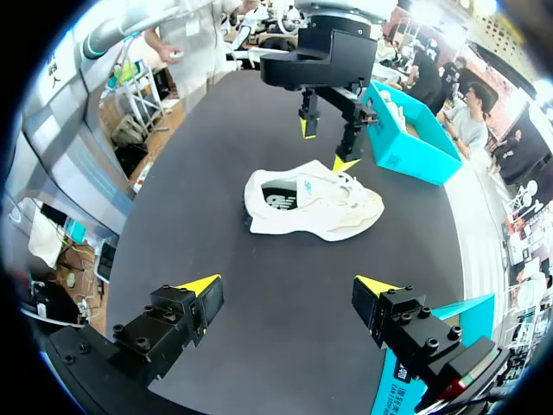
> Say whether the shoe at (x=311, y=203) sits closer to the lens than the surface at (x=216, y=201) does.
Yes.
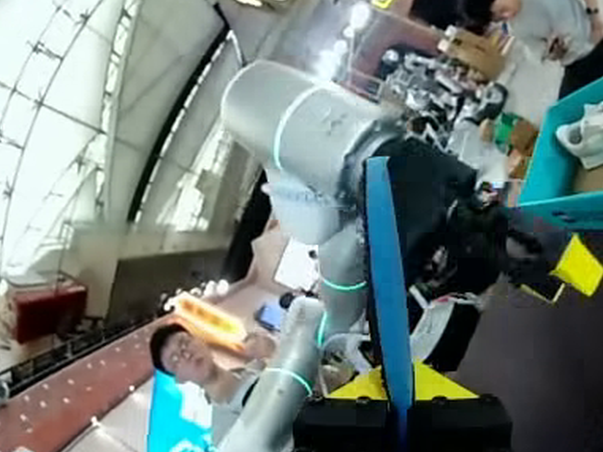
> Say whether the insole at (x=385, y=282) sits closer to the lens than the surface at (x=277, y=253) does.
Yes.
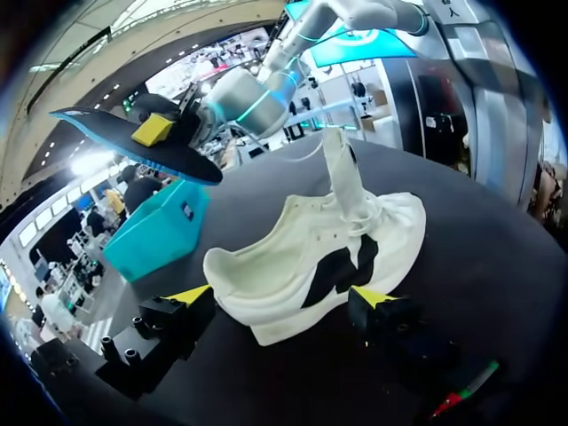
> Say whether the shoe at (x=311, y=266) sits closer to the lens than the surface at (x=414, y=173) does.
Yes.
